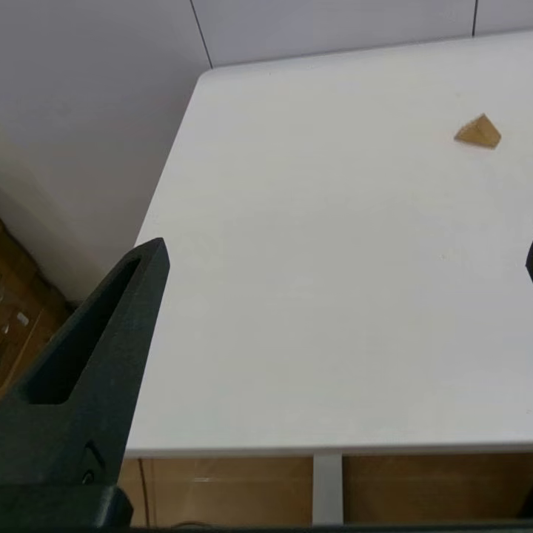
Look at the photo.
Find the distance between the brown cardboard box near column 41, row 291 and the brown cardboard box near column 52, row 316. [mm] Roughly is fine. 75 mm.
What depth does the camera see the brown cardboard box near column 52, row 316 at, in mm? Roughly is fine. 1176 mm.
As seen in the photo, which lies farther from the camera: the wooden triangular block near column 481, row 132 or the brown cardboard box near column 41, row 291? The brown cardboard box.
